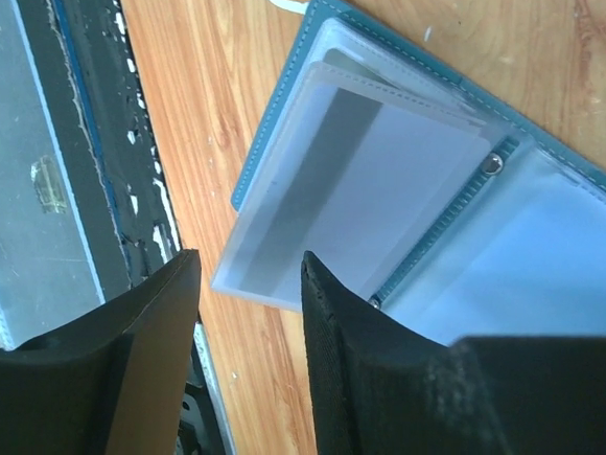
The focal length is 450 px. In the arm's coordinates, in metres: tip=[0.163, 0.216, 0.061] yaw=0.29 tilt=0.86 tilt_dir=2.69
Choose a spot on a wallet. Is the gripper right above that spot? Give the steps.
Wallet: pixel (461, 219)
Going straight down, the gripper lands at: (250, 258)
Offset right in the image ≈ 0.055 m
Offset up in the image ≈ 0.018 m
Image right, in the arm's axes = (cos(yaw), sin(yaw)) = (cos(0.29), sin(0.29)) = (0.958, 0.286)
Image up, in the arm's axes = (-sin(yaw), cos(yaw)) = (-0.286, 0.958)
Move = offset right × image right + offset up × image up = 0.055 × (0.958, 0.286) + 0.018 × (-0.286, 0.958) = (0.048, 0.033) m
Target = tip + move = (0.163, 0.216) + (0.048, 0.033) = (0.211, 0.249) m
Distance to move = √(0.048² + 0.033²) = 0.058 m
Lined up (within 0.02 m)? 0.058 ≥ 0.02, so no
